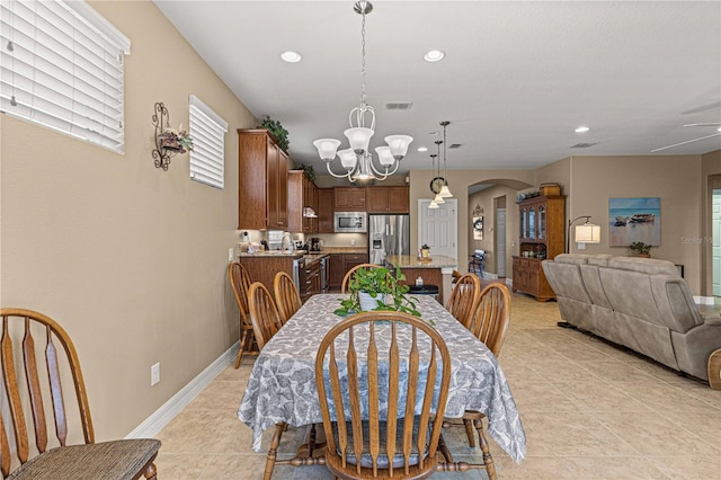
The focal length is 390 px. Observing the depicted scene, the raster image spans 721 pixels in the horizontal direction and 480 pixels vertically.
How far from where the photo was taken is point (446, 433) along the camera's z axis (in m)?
2.43

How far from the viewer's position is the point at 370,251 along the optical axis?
8.29m

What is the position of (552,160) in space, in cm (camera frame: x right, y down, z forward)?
(362, -150, 743)

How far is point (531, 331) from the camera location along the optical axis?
498 centimetres

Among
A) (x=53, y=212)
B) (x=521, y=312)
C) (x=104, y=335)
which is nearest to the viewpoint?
(x=53, y=212)

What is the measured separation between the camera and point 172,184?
2680 millimetres

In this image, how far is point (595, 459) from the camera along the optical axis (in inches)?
84.3

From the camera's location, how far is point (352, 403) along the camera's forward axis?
1.36 meters

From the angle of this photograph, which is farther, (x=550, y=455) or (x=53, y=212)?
(x=550, y=455)

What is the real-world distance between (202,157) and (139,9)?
44.6 inches

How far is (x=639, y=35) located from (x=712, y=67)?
1140 mm

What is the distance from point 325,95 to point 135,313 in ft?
8.94

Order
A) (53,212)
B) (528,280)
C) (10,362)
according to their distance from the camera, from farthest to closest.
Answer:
1. (528,280)
2. (53,212)
3. (10,362)

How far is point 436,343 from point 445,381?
6.2 inches

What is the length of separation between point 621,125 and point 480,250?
705 cm

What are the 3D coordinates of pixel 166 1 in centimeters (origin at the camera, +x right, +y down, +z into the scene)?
(-119, -146, 241)

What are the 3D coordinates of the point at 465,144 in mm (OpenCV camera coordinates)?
(1643, -1485, 6145)

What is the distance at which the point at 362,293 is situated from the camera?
7.36ft

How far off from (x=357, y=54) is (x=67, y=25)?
6.34 feet

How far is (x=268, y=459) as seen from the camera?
1742mm

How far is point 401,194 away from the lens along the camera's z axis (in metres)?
8.41

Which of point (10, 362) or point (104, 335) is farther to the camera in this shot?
point (104, 335)
